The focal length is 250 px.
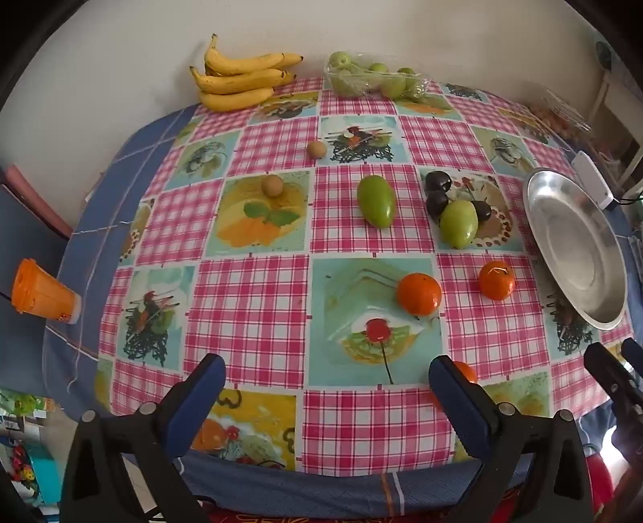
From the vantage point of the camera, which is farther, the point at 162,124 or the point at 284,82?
the point at 162,124

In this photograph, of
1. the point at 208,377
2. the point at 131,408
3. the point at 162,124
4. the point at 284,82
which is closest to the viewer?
the point at 208,377

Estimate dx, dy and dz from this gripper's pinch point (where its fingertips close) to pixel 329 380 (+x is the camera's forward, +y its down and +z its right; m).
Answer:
(0.061, 0.045, 0.003)

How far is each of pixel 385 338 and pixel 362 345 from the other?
0.021 m

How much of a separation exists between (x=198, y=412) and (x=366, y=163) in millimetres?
299

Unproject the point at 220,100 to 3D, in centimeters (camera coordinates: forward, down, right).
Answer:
(35.7, -36.2, -21.0)

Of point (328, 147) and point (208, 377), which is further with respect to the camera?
point (328, 147)

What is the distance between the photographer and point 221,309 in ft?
0.737

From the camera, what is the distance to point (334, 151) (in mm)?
292

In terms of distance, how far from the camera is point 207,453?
0.560 ft

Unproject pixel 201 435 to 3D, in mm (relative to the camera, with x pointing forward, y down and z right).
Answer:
(178, 142, -116)

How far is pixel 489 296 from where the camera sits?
0.622 feet

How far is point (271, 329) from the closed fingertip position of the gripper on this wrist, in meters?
0.096

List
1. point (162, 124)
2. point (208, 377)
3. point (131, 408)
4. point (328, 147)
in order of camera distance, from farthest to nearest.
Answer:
point (162, 124) > point (328, 147) > point (131, 408) > point (208, 377)

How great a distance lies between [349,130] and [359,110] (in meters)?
0.062

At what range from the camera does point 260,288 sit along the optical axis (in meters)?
0.229

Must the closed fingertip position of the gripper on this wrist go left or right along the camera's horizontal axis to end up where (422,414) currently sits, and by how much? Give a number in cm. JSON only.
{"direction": "right", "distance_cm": 7.9}

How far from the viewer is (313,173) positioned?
27.9 centimetres

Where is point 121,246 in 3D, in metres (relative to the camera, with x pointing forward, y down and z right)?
(0.281, -0.057, -0.317)

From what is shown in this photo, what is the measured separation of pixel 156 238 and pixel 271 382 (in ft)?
0.810

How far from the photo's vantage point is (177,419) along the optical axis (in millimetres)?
60

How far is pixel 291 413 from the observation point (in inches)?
7.19

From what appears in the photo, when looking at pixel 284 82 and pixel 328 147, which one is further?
pixel 284 82

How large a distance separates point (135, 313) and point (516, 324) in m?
0.422

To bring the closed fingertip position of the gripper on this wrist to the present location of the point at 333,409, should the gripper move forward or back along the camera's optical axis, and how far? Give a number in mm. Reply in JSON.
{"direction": "forward", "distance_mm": 51}

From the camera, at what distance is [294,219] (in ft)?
0.839

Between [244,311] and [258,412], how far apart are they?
0.306ft
